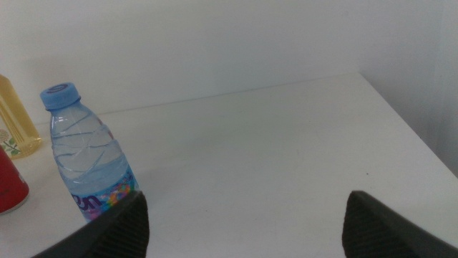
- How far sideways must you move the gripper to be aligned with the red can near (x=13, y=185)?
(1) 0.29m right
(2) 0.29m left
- 2
